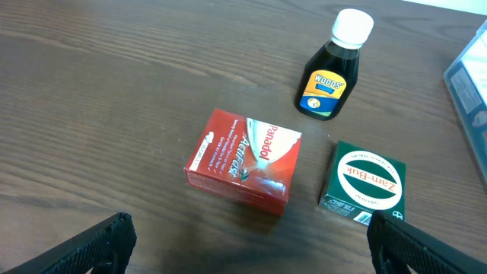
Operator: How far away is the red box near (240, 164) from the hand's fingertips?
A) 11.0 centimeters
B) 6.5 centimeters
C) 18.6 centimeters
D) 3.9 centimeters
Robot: A) 11.0 centimeters
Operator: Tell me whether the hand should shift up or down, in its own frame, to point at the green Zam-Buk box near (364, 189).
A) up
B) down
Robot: B) down
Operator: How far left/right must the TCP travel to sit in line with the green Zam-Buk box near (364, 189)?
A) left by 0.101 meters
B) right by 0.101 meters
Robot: B) right by 0.101 meters
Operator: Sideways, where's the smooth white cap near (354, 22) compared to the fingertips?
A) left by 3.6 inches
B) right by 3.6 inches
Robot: B) right by 3.6 inches
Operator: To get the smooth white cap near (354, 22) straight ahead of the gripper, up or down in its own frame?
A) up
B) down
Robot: A) up
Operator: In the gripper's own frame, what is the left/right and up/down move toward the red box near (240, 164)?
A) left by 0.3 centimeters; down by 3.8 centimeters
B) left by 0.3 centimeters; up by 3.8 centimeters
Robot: A) left by 0.3 centimeters; down by 3.8 centimeters
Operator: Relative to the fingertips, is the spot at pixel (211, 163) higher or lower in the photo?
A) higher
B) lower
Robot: A) higher
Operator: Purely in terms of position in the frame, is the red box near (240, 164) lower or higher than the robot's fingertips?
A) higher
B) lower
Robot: A) higher
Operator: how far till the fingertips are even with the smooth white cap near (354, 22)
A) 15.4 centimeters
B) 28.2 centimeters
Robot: A) 15.4 centimeters
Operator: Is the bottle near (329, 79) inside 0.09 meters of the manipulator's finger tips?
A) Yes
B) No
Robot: B) No
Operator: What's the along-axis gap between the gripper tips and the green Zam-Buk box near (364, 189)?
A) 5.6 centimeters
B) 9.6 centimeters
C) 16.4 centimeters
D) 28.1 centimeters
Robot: B) 9.6 centimeters
